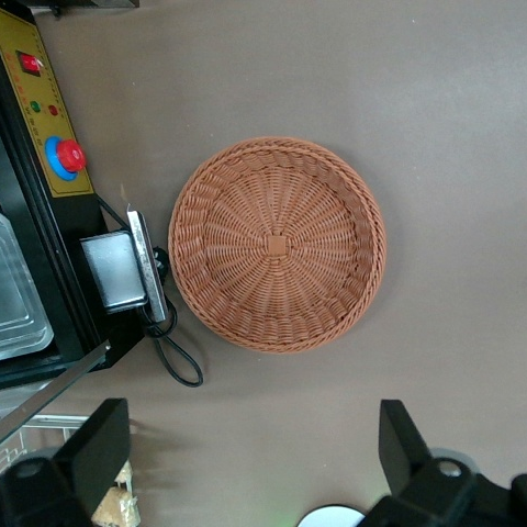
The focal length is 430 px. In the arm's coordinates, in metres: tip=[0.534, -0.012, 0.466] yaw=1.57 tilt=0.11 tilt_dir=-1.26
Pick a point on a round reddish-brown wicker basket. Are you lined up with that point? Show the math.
Round reddish-brown wicker basket: at (276, 243)
Where the gripper would land: (312, 243)
Error right in the picture ≈ -0.051 m
Error up in the picture ≈ 0.001 m
Picture right, in the arm's axes = (cos(yaw), sin(yaw)) = (cos(1.57), sin(1.57)) = (0.001, 1.000)
Picture up, in the arm's axes = (-sin(yaw), cos(yaw)) = (-1.000, 0.001)
Move = error right · picture right + error up · picture up = -0.051 · (0.001, 1.000) + 0.001 · (-1.000, 0.001) = (-0.001, -0.051) m
Goal = tip + move = (0.534, -0.012) + (-0.001, -0.051) = (0.533, -0.063) m
Length of the move = √((-0.001)² + (-0.051)²) = 0.051 m
Lined up (within 0.02 m)? 0.051 ≥ 0.02, so no
